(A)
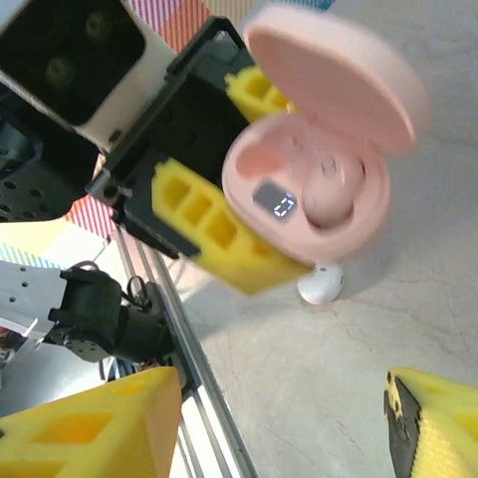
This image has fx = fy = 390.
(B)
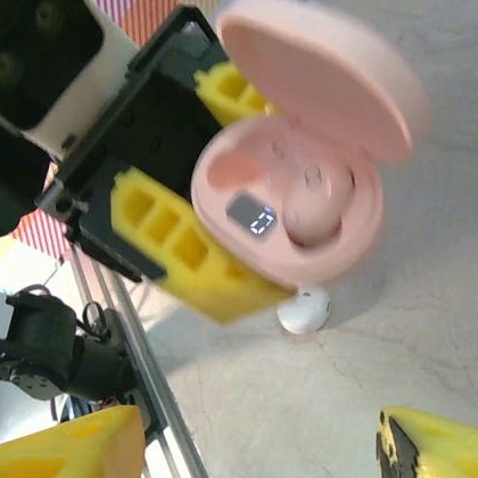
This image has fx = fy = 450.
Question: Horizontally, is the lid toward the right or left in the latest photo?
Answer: Right.

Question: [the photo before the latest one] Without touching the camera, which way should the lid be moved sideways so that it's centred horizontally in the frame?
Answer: Left.

